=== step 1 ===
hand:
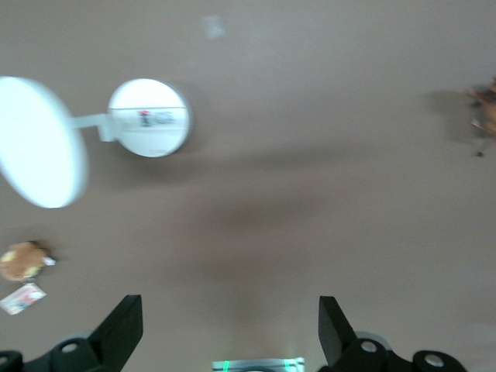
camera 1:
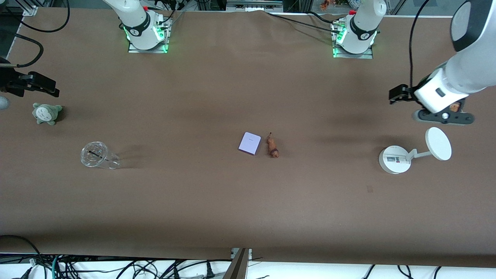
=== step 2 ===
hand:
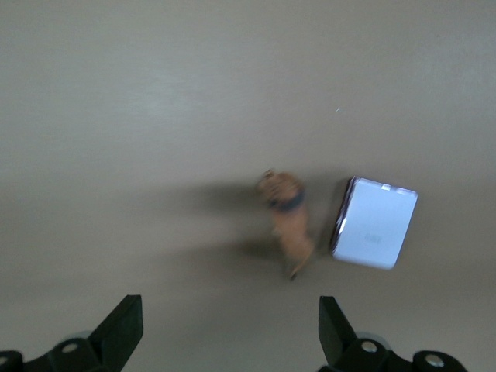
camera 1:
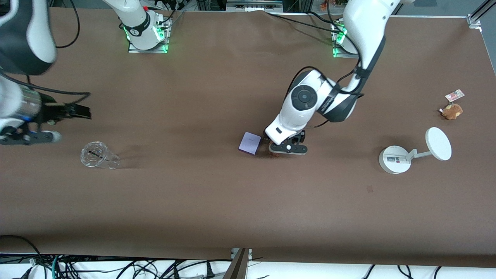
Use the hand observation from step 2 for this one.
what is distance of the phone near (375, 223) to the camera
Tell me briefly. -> 12 in from the camera.
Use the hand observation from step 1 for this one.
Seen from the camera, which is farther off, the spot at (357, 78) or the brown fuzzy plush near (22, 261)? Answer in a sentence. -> I'd go with the brown fuzzy plush near (22, 261).
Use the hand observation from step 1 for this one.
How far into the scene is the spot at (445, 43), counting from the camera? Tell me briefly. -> About 17 in from the camera.
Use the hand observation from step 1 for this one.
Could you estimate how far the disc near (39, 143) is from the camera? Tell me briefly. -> Estimated at 10 in.
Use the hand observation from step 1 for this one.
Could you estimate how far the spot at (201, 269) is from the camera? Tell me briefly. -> 23 in from the camera.
